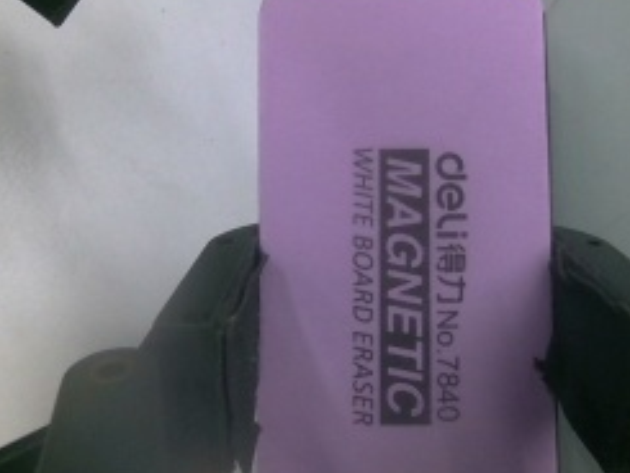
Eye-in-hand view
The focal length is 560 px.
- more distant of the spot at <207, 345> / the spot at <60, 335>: the spot at <60, 335>
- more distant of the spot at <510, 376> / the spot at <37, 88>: the spot at <37, 88>
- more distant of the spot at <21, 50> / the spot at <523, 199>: the spot at <21, 50>
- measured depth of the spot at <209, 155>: 27.0 cm
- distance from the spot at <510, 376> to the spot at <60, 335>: 17.8 cm
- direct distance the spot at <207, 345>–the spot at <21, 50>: 26.5 cm
